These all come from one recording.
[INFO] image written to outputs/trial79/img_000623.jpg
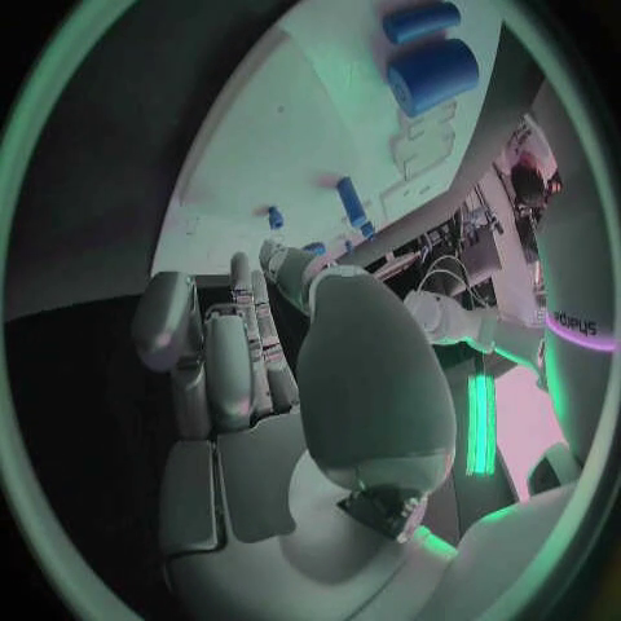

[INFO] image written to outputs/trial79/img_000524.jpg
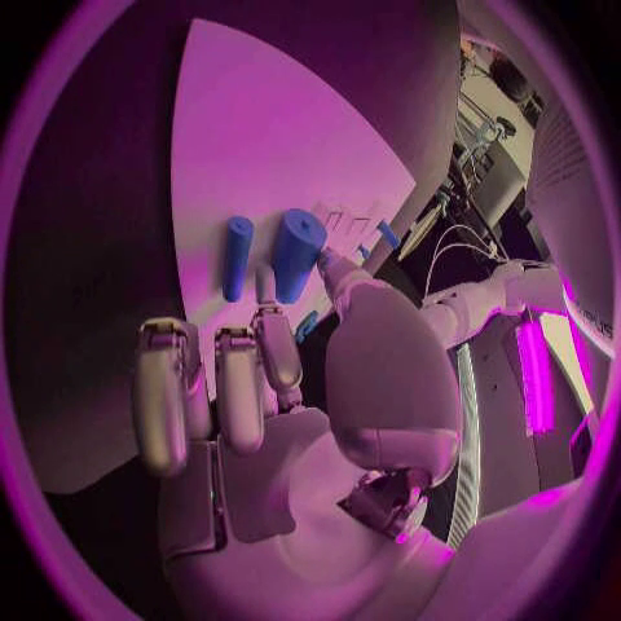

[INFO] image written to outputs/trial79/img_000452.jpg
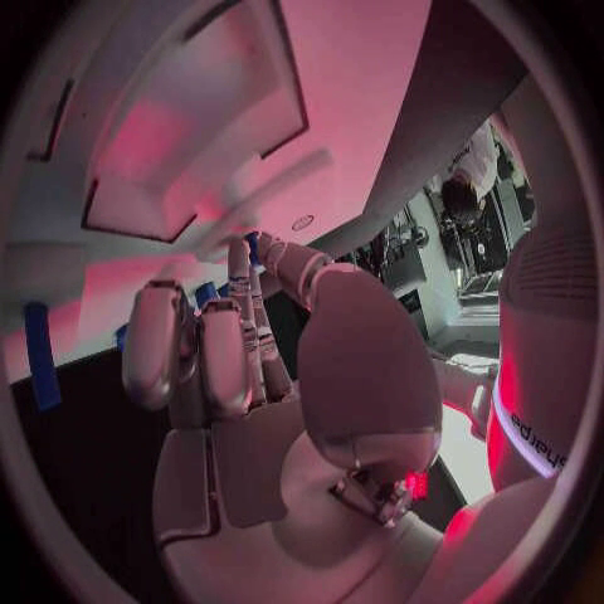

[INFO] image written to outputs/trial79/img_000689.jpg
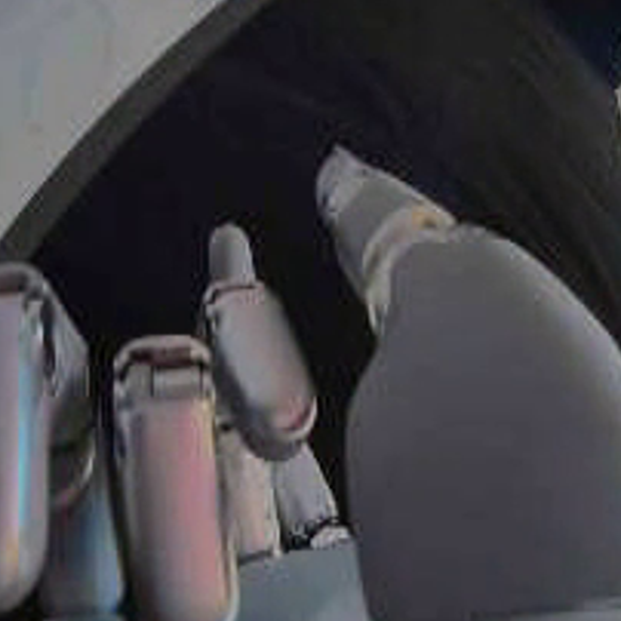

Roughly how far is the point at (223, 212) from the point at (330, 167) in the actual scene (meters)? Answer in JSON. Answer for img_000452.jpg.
{"value_m": 0.074}

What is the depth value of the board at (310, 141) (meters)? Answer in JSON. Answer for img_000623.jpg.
{"value_m": 0.109}

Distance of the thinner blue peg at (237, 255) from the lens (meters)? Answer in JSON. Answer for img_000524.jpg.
{"value_m": 0.093}

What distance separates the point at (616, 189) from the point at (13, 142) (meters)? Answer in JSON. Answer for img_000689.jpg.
{"value_m": 2.202}

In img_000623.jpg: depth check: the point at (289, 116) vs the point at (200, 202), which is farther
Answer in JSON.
{"value": "point at (200, 202)"}

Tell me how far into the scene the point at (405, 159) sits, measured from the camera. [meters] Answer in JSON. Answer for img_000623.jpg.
{"value_m": 0.134}

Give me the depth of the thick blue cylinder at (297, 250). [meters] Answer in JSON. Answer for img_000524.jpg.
{"value_m": 0.120}

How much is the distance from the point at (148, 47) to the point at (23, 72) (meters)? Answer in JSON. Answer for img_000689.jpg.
{"value_m": 0.118}

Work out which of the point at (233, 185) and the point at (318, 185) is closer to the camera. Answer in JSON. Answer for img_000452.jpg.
{"value": "point at (233, 185)"}

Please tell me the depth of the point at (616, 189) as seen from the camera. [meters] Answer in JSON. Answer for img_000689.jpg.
{"value_m": 1.607}

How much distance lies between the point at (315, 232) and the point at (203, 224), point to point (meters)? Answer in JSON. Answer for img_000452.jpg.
{"value_m": 0.149}

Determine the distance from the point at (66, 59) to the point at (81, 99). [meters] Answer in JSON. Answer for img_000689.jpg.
{"value_m": 0.035}

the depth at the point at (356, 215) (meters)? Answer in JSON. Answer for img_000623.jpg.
{"value_m": 0.143}

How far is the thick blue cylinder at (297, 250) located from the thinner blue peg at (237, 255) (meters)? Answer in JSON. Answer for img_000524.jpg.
{"value_m": 0.044}

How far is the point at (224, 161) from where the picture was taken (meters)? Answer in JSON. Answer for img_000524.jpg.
{"value_m": 0.065}

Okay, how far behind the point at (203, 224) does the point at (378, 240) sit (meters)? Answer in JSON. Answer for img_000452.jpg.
{"value_m": 0.563}

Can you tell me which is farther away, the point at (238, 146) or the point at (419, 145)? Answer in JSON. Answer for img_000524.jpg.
{"value": "point at (419, 145)"}

